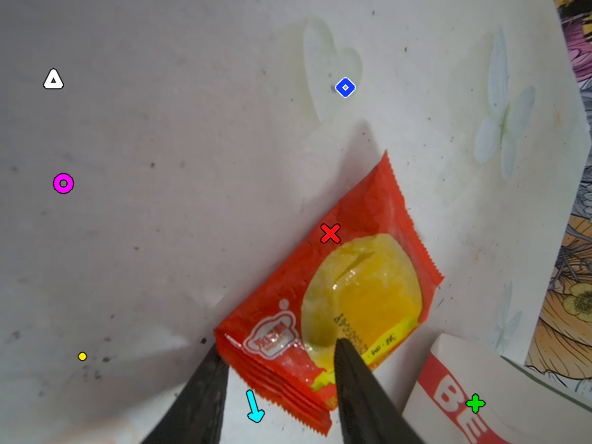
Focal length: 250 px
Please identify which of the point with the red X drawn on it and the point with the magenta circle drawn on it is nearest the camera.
point with the magenta circle drawn on it
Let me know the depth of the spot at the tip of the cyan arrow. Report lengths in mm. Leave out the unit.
115
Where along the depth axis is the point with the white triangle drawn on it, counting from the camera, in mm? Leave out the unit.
56
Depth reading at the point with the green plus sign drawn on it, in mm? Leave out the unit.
156
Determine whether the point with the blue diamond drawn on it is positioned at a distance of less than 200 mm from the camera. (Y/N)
Y
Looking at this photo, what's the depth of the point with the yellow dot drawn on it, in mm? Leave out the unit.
71
